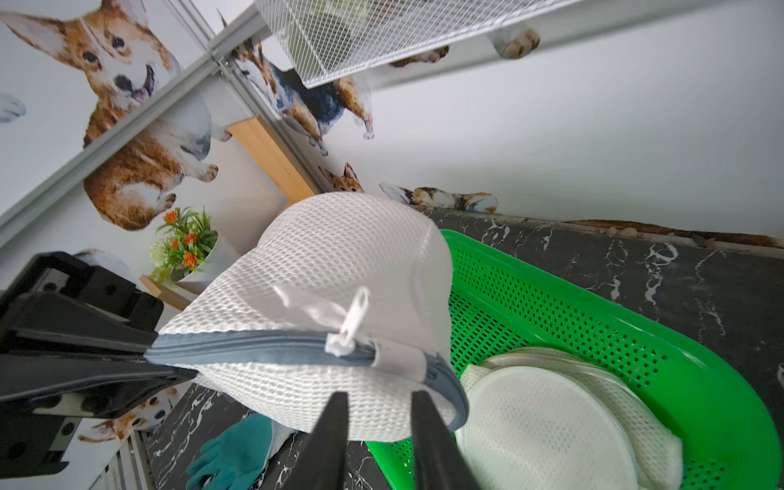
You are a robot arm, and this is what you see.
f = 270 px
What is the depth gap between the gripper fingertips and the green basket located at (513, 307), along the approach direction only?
About 249 millimeters.

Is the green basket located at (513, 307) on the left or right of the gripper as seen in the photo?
Right, no doubt.

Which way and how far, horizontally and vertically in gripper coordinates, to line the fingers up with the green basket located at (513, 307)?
The gripper should go 183 millimeters right and 153 millimeters down.

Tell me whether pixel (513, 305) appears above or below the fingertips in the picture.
In the picture, pixel (513, 305) is above the fingertips.

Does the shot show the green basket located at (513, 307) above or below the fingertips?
In the shot, the green basket located at (513, 307) is above the fingertips.

